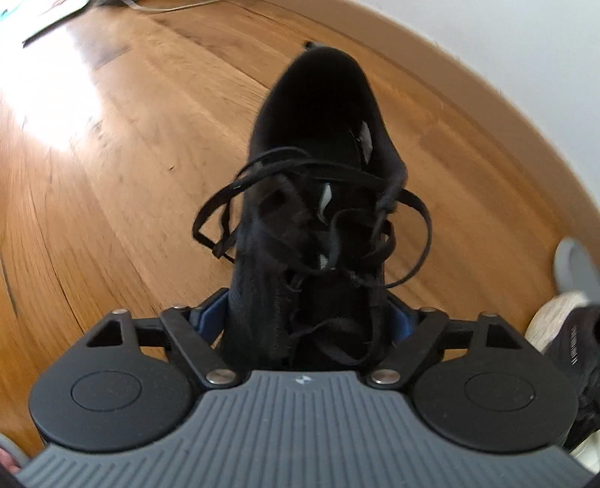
pixel (466, 36) depth from viewpoint - 17.2 cm.
pixel (224, 382) camera distance - 5.9 cm.
pixel (122, 266) or pixel (183, 103) farther away - Pixel (183, 103).
3D dist pixel (183, 103) to pixel (224, 382) - 26.2 cm.
farther of pixel (158, 242) and pixel (115, 303) - Pixel (158, 242).
pixel (407, 364) camera depth - 6.5 cm.
est. distance pixel (407, 364) to pixel (158, 242) - 16.1 cm.
